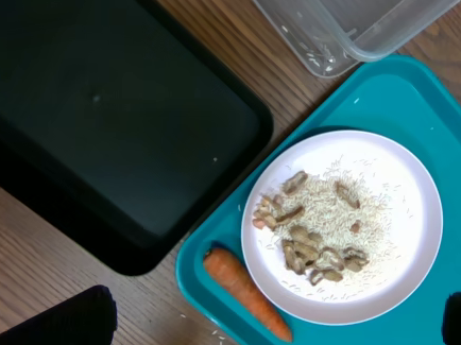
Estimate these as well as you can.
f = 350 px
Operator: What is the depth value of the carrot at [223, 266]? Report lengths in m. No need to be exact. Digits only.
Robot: 0.30
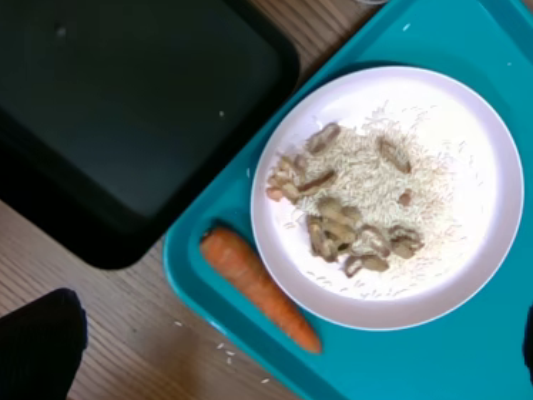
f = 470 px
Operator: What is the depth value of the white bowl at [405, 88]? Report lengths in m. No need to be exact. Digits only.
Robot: 0.31
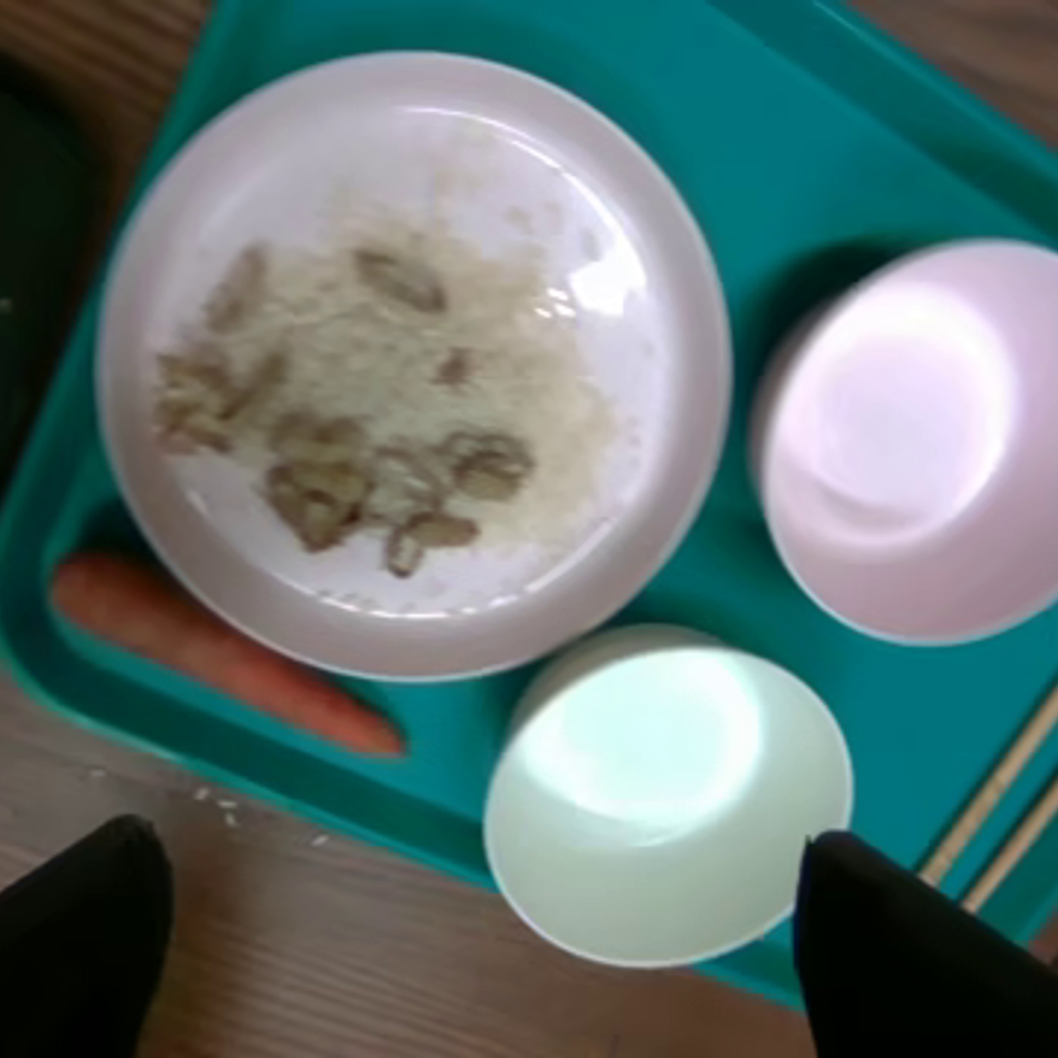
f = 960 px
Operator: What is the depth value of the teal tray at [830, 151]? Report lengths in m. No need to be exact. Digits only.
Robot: 0.29
